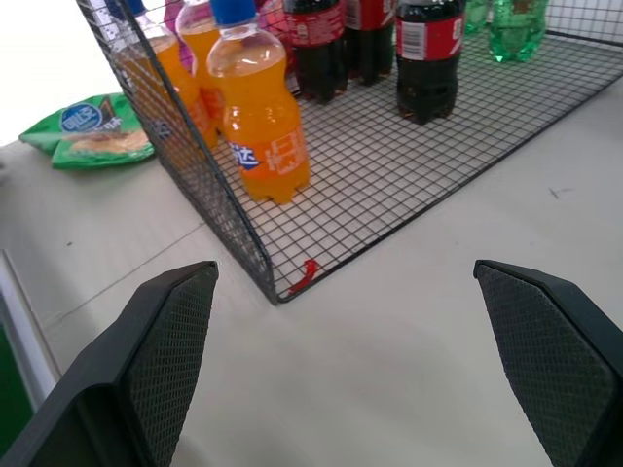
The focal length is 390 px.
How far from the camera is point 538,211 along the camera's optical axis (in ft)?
0.903

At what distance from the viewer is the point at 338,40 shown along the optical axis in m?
0.400

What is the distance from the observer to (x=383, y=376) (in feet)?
0.687

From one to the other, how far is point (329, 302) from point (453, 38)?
253 mm

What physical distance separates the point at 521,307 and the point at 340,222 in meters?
0.226

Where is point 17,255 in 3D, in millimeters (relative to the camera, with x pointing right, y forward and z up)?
(-277, 355, -18)

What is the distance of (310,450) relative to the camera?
0.189 metres

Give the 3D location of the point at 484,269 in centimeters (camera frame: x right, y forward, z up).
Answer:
(4.5, 10.0, -0.9)

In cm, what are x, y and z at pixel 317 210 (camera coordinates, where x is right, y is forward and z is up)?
(0.5, 32.2, 2.1)

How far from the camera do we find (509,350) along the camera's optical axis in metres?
0.088

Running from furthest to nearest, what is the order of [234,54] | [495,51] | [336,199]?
[495,51]
[336,199]
[234,54]

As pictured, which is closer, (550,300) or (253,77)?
(550,300)

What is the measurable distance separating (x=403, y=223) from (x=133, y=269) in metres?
0.219

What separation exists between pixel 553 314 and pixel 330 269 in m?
0.201

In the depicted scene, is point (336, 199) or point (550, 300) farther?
point (336, 199)

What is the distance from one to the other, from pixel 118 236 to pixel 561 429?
35.8 cm

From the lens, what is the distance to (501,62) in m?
0.454

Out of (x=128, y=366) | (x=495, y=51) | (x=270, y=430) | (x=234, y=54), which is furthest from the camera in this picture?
(x=495, y=51)

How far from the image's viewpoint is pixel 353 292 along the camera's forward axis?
0.254 meters

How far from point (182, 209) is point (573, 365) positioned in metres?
0.340

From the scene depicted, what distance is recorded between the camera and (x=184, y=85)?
35.4 cm

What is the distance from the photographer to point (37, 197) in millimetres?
422
